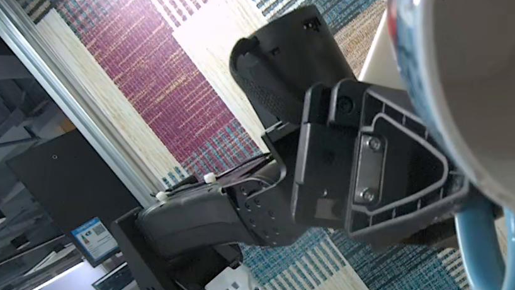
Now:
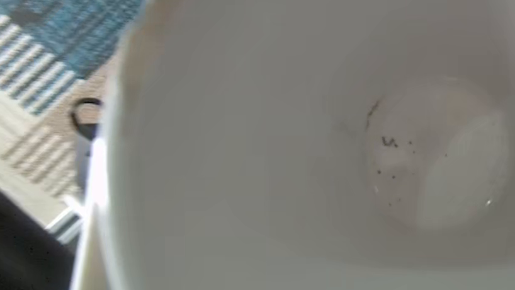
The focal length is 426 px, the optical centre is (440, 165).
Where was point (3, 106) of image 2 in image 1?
hidden
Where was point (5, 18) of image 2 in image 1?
out of view
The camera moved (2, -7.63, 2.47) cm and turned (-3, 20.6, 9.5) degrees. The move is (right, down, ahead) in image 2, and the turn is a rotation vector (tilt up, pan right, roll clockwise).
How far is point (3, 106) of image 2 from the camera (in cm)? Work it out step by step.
Match in image 1: hidden, so can't triangulate
Depth ≈ 52.7 cm
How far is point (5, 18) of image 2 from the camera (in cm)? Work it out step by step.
Match in image 1: out of view, so can't triangulate
Depth ≈ 50.9 cm
